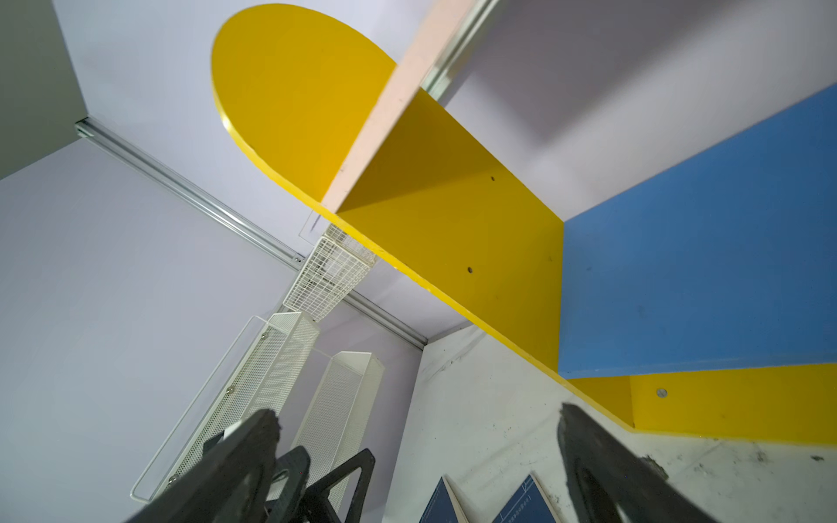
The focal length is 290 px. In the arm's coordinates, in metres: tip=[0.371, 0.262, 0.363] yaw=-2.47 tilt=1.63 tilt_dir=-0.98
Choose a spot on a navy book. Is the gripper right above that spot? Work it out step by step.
Navy book: pixel (527, 507)
Going straight down, the gripper lands: below the image
Error right in the image ~ -0.183 m
Error up in the image ~ 0.171 m
Image right, in the arm's axes = (cos(yaw), sin(yaw)) = (cos(-2.47), sin(-2.47)) = (-0.783, -0.622)
Image up, in the arm's axes = (-sin(yaw), cos(yaw)) = (0.622, -0.783)
Move = error right * image right + error up * image up = -0.183 * (-0.783, -0.622) + 0.171 * (0.622, -0.783) = (0.250, -0.020) m
New position = tip + move = (0.371, 0.262) + (0.250, -0.020) = (0.621, 0.242) m
Length of the move = sqrt(0.250**2 + (-0.020)**2) = 0.251 m
Lined up (within 0.02 m)? 0.251 >= 0.02, so no
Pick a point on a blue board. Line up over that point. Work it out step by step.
Blue board: pixel (699, 284)
Going straight down, the gripper lands: below the image
Error right in the image ~ 0.116 m
Error up in the image ~ 0.130 m
Image right, in the arm's axes = (cos(yaw), sin(yaw)) = (cos(-2.47), sin(-2.47)) = (-0.783, -0.622)
Image up, in the arm's axes = (-sin(yaw), cos(yaw)) = (0.622, -0.783)
Move = error right * image right + error up * image up = 0.116 * (-0.783, -0.622) + 0.130 * (0.622, -0.783) = (-0.010, -0.174) m
New position = tip + move = (0.371, 0.262) + (-0.010, -0.174) = (0.361, 0.088) m
Length of the move = sqrt((-0.010)**2 + (-0.174)**2) = 0.174 m
Already lined up (within 0.02 m)? 0.174 >= 0.02, so no
